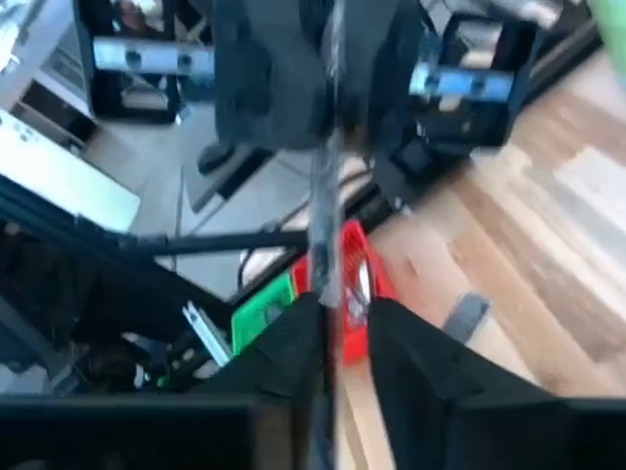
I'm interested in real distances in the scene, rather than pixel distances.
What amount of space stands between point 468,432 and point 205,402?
3.8 cm

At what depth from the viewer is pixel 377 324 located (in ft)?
0.30

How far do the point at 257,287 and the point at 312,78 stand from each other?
1.844 feet

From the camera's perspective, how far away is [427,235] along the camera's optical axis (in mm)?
517

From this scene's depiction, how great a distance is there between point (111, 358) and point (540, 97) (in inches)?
28.97

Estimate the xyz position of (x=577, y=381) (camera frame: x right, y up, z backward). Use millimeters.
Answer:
(206, -115, -333)

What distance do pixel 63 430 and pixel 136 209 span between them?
438.4 centimetres

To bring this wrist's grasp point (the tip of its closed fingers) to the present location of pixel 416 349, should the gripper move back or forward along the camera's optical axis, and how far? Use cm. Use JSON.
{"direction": "back", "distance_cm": 3.5}

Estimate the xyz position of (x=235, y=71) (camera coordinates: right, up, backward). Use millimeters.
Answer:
(-29, 61, -157)

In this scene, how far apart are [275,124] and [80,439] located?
0.12 meters

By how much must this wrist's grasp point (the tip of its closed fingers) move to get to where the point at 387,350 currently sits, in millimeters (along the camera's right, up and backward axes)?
(7, -5, 22)

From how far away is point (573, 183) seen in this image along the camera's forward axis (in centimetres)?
42.4

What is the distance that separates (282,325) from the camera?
0.272 ft

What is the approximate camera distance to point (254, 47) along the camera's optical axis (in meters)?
0.15

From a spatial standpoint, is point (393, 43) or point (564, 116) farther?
point (564, 116)

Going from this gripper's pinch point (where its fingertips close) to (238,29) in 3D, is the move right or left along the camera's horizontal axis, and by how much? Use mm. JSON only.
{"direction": "left", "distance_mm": 35}

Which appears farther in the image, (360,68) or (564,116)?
(564,116)

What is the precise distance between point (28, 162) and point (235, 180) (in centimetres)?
336.2

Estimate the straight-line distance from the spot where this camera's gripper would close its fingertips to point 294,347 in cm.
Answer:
3.7

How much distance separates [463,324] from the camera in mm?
422

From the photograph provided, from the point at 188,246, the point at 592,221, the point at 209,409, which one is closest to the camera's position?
the point at 209,409

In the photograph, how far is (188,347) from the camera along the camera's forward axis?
2.367 feet

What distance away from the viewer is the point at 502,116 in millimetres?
189

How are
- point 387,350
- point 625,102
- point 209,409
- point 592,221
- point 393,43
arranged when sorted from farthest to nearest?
point 625,102, point 592,221, point 393,43, point 387,350, point 209,409

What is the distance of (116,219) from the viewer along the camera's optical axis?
3903 millimetres

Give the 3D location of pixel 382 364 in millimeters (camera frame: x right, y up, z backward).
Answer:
(15, -28, -91)

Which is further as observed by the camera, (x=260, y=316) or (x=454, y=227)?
(x=260, y=316)
